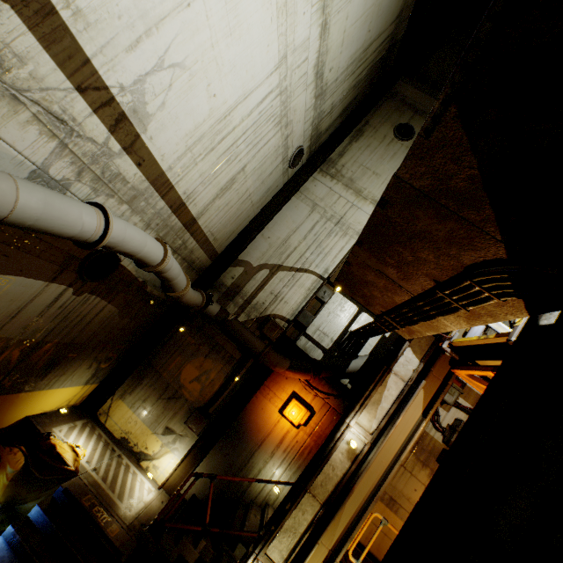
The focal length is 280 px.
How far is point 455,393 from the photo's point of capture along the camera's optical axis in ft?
26.6

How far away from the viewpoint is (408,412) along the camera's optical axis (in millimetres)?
5992

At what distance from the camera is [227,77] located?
5.26 m

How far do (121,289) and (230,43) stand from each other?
551 cm

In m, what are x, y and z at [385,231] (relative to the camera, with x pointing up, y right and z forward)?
(0.62, 1.30, 3.51)

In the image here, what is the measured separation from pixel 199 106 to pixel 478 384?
7.45 metres

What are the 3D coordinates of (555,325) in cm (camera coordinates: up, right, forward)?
(-40, 252, 259)

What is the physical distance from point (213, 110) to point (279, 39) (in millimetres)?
2036

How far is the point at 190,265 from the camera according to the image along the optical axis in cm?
858

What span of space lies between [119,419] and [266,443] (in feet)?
15.0

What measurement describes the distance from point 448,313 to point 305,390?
5.76m

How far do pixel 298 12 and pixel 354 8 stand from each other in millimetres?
2528

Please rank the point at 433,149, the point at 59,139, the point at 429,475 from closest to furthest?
the point at 433,149 → the point at 59,139 → the point at 429,475

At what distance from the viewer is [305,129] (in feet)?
29.7

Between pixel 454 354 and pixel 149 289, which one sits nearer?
pixel 454 354

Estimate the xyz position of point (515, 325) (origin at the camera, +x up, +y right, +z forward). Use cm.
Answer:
(-61, 320, 385)

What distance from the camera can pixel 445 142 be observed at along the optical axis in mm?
2111

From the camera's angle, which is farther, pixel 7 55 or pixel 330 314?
pixel 330 314

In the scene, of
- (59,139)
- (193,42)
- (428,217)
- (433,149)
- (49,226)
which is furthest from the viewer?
(193,42)

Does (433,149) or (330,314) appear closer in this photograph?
(433,149)

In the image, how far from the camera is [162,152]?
514cm

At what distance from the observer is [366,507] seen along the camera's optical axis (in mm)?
5484

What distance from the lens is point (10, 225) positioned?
2.81 meters
